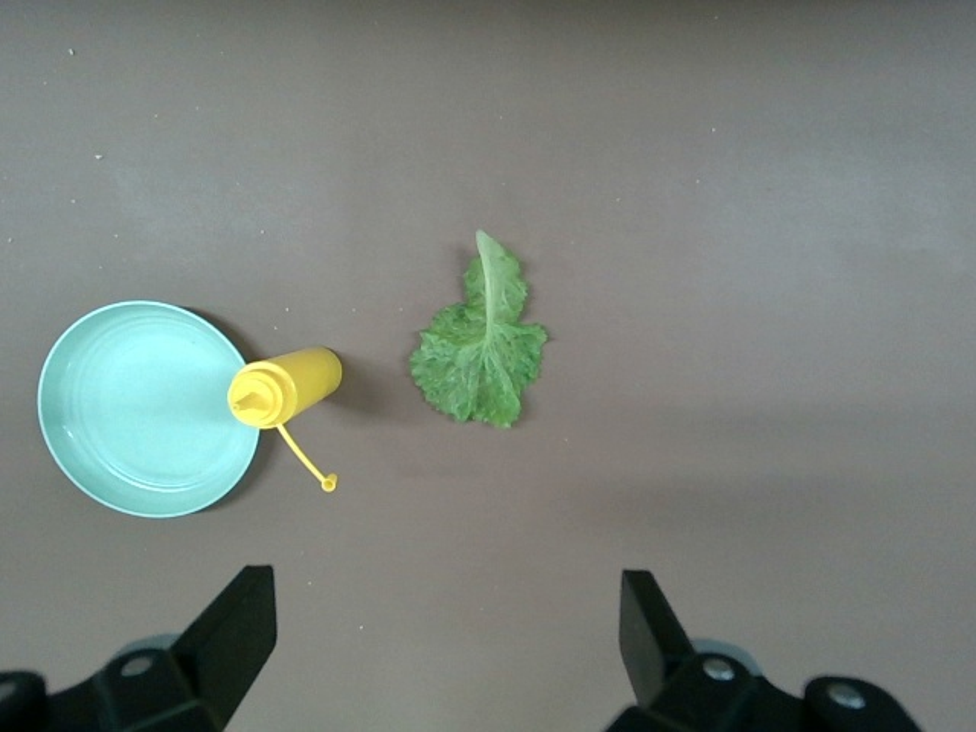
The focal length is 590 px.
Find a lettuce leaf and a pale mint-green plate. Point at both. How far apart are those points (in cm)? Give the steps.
Lettuce leaf: pixel (476, 362), depth: about 52.9 cm
Pale mint-green plate: pixel (141, 427), depth: about 54.7 cm
Offset across the image: about 32.0 cm
Depth offset = 54.7 - 52.9 = 1.8 cm
Distance = sqrt(offset across the image^2 + depth offset^2) = sqrt(32.0^2 + 1.8^2) = 32.1 cm
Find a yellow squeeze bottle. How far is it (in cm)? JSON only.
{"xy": [279, 388], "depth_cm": 39.6}
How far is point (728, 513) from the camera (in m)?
0.564
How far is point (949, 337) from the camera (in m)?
0.542
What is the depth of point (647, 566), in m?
0.571
